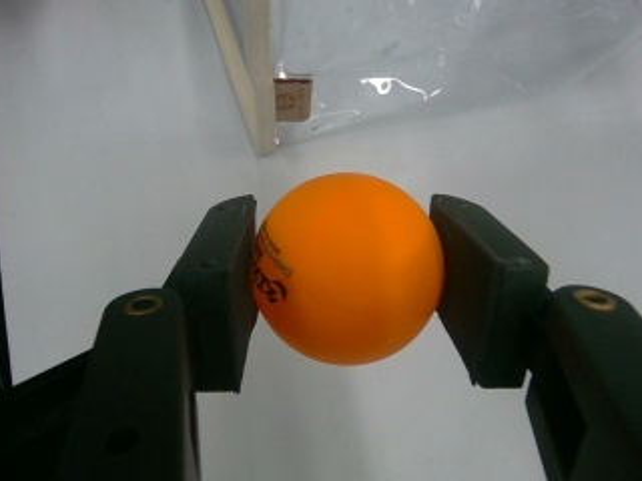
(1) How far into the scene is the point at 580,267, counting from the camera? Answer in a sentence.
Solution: From the viewpoint of this photo, the point at 580,267 is 227mm away.
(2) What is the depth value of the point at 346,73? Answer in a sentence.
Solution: The point at 346,73 lies at roughly 253mm from the camera.
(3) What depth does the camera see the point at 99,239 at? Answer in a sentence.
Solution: The point at 99,239 appears at a camera distance of 245mm.
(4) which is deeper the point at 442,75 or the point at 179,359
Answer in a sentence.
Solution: Depth comparison of the point at 442,75 and the point at 179,359: the farther is the point at 442,75.
